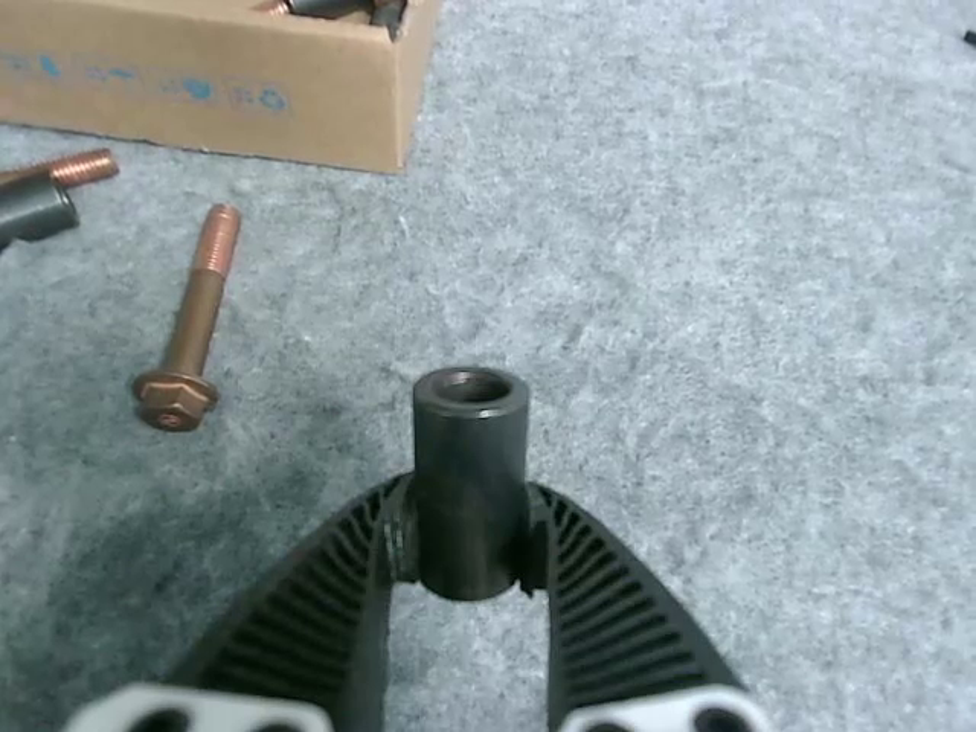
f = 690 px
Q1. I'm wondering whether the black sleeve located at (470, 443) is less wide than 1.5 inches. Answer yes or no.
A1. yes

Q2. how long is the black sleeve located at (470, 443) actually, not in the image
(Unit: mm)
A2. approx. 41 millimeters

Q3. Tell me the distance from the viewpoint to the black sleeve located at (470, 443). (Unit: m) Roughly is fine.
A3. approx. 0.11 meters

